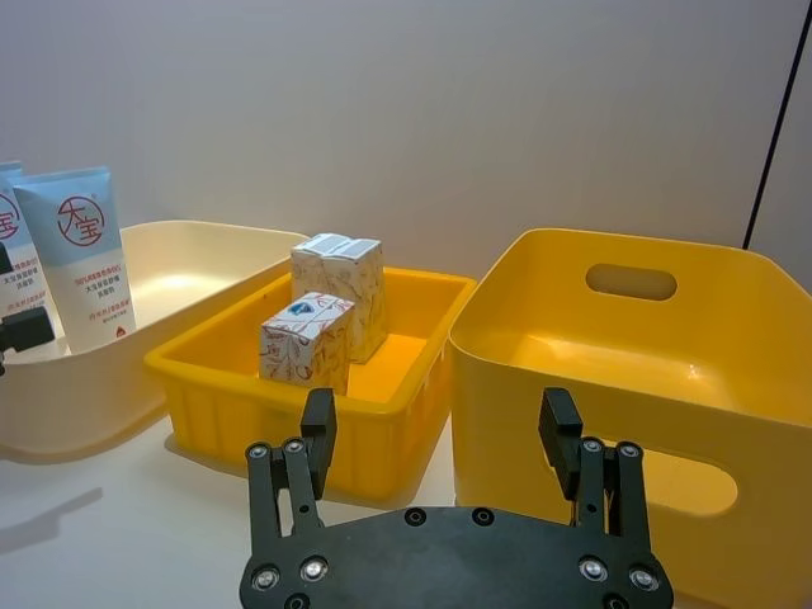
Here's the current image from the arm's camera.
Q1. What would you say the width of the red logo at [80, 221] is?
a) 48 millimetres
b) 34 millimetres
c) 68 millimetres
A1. b

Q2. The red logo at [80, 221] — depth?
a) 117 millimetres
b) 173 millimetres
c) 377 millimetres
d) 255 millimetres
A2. c

